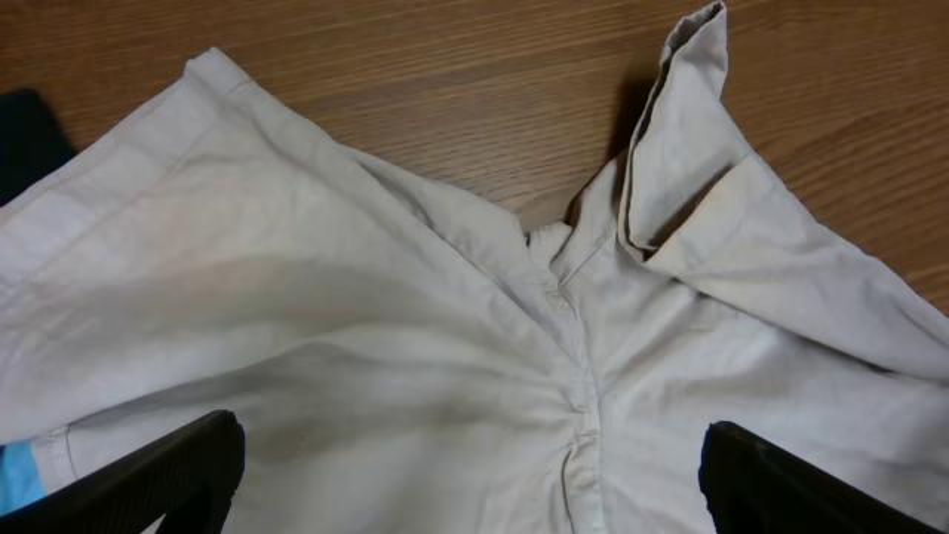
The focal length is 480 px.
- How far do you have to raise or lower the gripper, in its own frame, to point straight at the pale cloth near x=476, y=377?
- 4.4 inches down
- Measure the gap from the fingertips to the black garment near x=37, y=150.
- around 11.9 inches
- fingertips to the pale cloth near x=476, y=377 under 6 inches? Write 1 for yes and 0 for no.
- 0
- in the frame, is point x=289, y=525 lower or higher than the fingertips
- lower
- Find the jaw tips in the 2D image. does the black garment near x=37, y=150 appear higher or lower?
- higher
